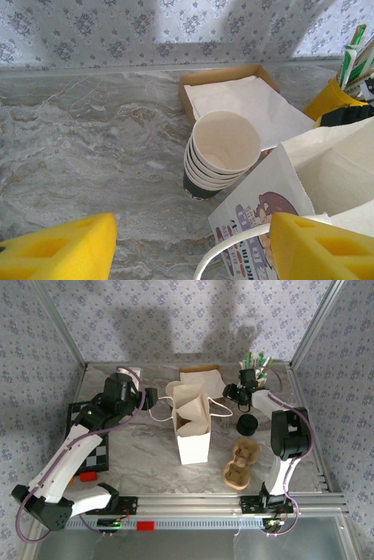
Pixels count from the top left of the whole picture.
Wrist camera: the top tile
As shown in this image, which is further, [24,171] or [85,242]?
[24,171]

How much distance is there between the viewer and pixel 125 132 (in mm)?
470

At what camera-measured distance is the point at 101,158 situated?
43.3 centimetres

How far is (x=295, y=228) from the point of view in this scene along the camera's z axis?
0.245ft

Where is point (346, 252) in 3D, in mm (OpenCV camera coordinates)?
(48, 34, 69)

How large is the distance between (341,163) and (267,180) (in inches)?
4.34

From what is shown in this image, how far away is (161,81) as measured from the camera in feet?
1.826

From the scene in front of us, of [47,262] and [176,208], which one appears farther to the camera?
[176,208]

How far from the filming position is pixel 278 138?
450 millimetres

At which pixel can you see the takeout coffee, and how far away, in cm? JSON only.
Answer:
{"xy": [225, 141], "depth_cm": 33.2}

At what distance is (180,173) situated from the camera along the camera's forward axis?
1.452ft

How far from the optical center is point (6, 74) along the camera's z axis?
499 mm

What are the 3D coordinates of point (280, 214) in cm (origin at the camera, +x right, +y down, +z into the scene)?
(3.4, 2.8, 8.6)

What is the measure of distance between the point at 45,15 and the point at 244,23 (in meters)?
0.434

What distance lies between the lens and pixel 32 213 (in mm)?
366

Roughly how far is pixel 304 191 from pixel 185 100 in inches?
14.67

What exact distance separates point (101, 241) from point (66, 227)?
0.50 inches

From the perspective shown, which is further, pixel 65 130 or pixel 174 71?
pixel 174 71
